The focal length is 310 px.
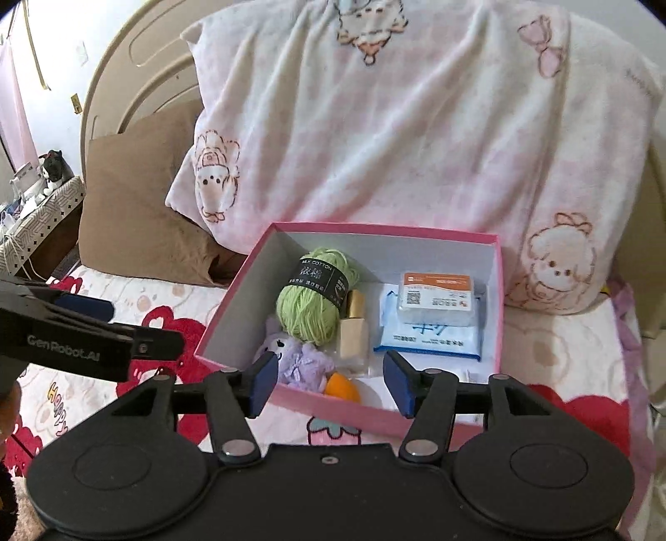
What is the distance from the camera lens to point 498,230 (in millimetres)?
309

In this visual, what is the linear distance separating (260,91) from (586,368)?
0.515 meters

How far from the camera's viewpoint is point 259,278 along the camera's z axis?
37.5cm

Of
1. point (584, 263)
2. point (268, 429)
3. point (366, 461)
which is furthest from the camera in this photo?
point (268, 429)

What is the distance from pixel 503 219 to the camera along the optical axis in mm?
302

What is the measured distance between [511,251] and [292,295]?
256 mm

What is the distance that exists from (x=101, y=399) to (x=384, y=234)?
544 millimetres

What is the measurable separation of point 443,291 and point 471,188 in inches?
4.73

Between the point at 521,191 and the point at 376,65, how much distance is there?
208 millimetres

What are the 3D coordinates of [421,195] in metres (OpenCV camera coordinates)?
(0.105, -0.114, 0.334)

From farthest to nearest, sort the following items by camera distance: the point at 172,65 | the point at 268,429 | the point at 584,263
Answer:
the point at 172,65 → the point at 268,429 → the point at 584,263

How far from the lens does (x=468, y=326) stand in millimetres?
318

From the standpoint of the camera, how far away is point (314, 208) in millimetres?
400

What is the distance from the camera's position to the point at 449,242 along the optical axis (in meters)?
0.331

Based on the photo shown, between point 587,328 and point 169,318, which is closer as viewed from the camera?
point 587,328

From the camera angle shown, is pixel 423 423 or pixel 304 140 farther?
pixel 304 140

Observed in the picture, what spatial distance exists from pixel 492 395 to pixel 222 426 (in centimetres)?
7.4

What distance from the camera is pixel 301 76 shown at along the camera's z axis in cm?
30.5

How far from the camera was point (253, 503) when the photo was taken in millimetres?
44

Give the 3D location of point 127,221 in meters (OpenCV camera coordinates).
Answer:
(-0.430, -0.155, 0.544)

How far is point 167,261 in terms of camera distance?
20.41 inches

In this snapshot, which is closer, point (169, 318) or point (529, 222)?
point (529, 222)

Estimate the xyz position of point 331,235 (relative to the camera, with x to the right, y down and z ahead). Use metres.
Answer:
(0.001, -0.071, 0.375)
